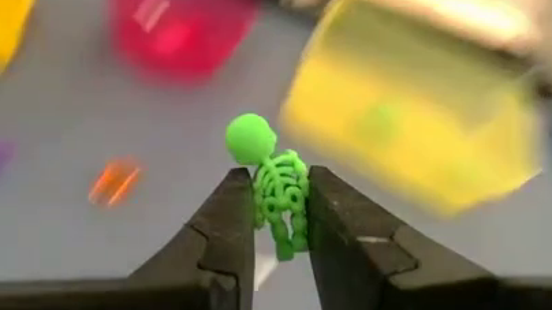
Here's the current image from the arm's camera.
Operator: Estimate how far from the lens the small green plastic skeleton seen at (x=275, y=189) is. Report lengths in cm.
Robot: Approximately 10.2 centimetres
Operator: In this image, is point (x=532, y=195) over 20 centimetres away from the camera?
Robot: Yes
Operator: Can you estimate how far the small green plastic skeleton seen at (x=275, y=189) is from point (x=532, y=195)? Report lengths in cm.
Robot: Approximately 39.9 centimetres
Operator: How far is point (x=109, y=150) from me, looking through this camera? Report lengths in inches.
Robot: Approximately 11.3 inches
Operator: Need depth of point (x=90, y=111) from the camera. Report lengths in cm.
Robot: Approximately 29.9 centimetres
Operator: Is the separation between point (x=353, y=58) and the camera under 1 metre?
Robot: Yes
